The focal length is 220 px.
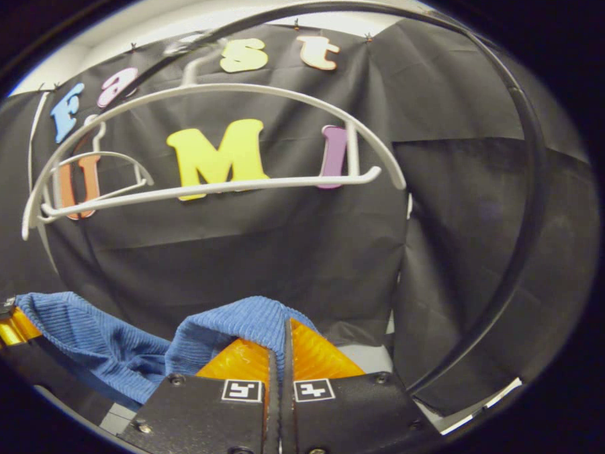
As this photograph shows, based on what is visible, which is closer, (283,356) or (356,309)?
(283,356)

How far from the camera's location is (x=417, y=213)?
2.324 feet

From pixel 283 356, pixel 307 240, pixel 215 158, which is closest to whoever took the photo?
pixel 283 356

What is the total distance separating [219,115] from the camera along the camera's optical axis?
628mm

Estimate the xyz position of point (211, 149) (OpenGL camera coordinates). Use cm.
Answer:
(-30.1, 31.4, -67.8)

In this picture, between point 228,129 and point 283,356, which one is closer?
point 283,356

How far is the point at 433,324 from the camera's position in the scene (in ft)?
2.307

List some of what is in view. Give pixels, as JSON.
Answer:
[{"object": "bare white hanger", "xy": [210, 185]}, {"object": "blue garment", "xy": [116, 339]}]

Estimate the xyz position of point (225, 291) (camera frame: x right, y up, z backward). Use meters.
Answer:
(-0.338, -0.321, -0.896)

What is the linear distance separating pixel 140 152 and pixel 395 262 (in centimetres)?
117.2

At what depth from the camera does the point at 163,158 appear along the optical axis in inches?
26.43

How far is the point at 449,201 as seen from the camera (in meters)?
0.534

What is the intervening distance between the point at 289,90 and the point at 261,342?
2.554 ft

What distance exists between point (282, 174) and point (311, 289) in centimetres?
61.7

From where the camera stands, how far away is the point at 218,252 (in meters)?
0.831

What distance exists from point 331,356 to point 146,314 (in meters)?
1.041

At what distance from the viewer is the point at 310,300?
1.059 metres

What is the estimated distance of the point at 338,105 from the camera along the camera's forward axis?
0.653 metres
